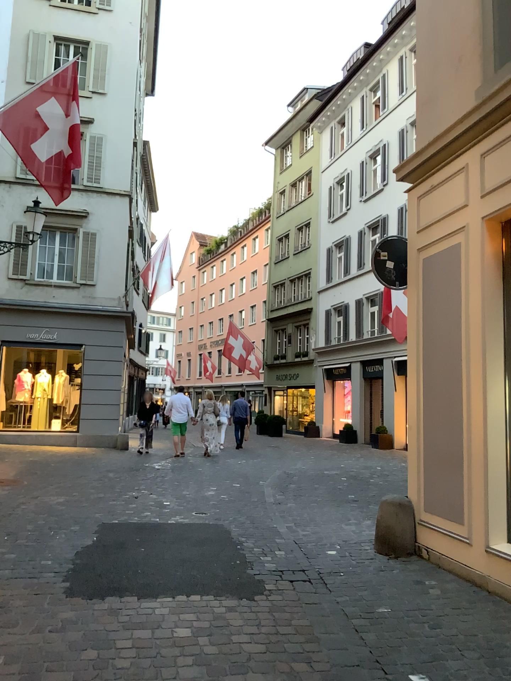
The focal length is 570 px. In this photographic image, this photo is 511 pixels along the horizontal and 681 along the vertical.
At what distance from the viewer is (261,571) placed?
428cm

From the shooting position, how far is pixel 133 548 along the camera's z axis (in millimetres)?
4754

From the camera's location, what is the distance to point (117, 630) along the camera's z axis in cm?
323

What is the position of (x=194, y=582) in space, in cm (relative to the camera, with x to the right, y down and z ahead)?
(-43, 177, 403)

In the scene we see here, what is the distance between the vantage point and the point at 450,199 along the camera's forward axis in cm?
489

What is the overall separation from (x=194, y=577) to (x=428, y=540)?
1986 mm

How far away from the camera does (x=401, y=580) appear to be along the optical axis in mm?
4176

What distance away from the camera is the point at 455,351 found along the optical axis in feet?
15.0

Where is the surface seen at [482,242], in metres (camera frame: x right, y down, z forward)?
(1.78, -0.71, 4.44)

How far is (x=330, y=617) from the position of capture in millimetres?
3543

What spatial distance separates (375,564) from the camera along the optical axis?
14.7 ft

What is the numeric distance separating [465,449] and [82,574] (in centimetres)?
302

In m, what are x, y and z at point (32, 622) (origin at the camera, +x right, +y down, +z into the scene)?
(-1.28, 1.67, 3.26)

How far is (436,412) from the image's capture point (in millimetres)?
4871
